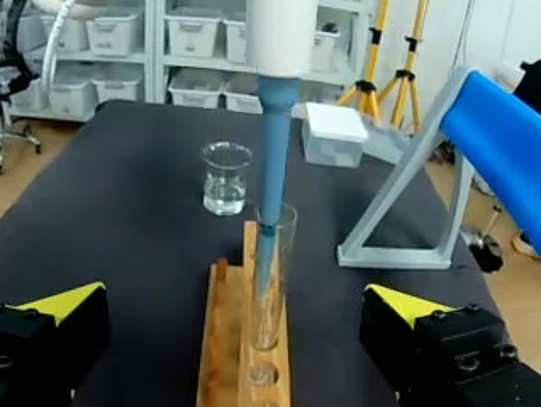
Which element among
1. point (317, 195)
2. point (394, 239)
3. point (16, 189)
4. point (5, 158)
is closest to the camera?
point (394, 239)

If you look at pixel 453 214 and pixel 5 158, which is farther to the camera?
pixel 5 158

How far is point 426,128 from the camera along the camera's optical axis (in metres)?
0.338

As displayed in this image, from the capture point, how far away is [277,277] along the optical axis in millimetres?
202

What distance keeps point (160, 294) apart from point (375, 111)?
1.669m

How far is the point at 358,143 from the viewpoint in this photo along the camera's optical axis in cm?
61.1

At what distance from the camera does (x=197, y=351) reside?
0.325 metres

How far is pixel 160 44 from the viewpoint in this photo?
1.747 metres

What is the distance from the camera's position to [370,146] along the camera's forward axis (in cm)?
62.3

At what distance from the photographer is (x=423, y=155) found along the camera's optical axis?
35.2 cm

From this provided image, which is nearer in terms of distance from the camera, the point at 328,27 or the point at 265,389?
the point at 265,389

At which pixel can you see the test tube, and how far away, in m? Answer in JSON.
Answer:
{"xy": [273, 270], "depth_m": 0.196}

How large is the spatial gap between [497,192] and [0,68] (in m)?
2.086

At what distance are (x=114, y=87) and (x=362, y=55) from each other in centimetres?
155.1

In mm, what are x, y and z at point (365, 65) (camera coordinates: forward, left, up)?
(1726, -509, 707)

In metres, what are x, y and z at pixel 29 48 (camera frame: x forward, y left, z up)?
(1.759, 1.544, 0.970)

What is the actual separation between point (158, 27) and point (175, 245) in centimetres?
166.4

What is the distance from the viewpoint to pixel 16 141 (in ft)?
6.105
